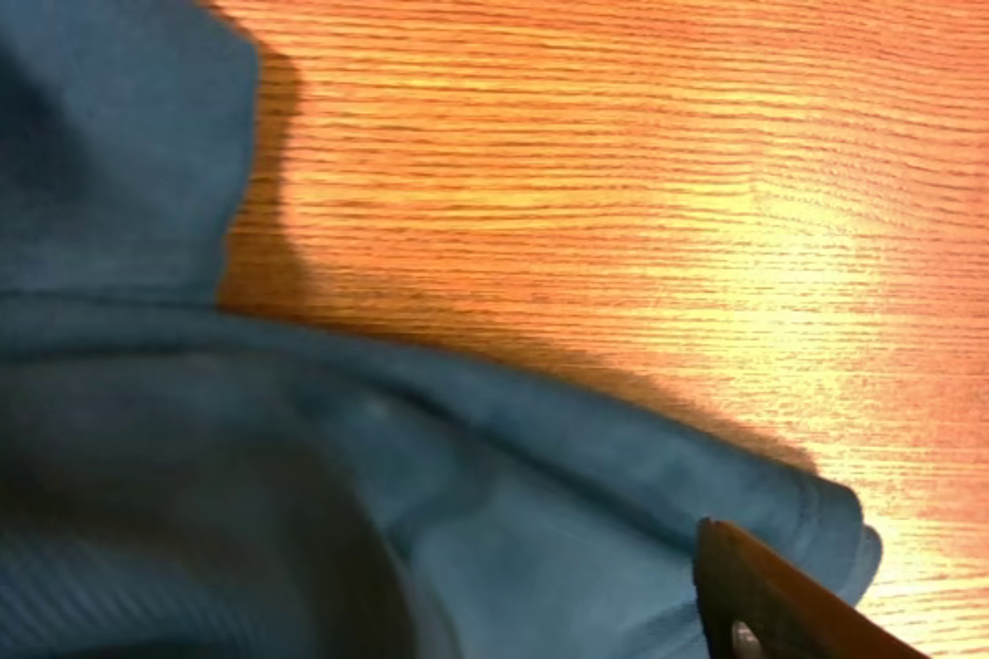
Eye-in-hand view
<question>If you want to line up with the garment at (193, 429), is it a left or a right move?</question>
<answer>Left.</answer>
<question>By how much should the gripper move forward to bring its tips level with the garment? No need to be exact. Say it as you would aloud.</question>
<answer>Five centimetres.</answer>
